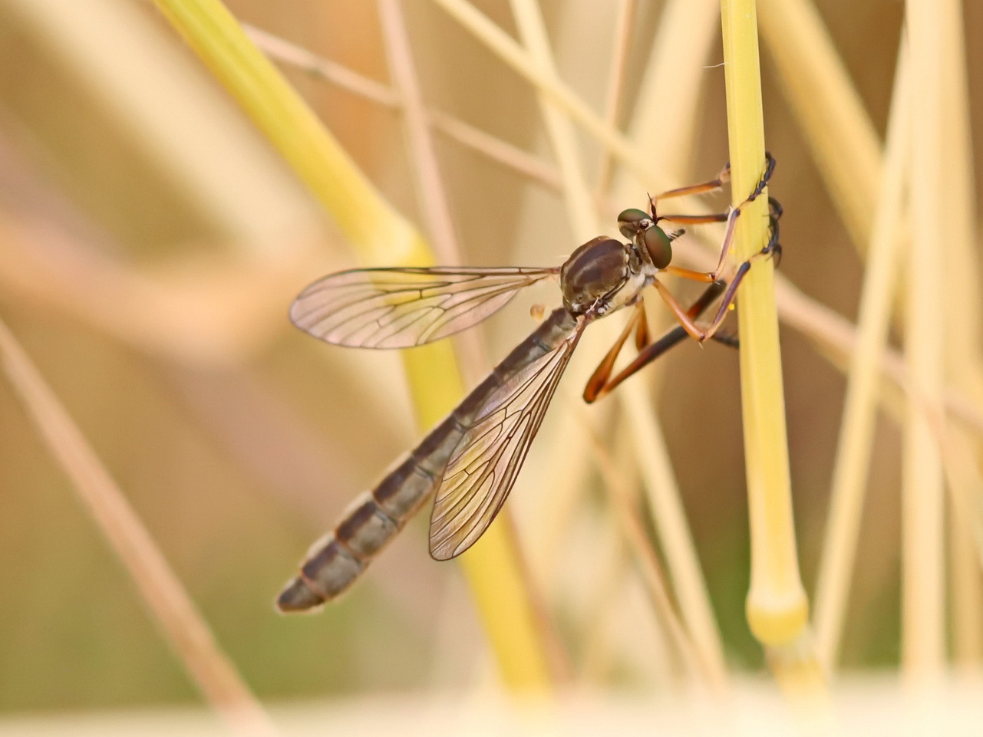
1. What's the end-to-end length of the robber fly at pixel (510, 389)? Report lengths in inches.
about 0.6 inches
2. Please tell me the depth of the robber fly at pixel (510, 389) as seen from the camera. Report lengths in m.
about 0.026 meters
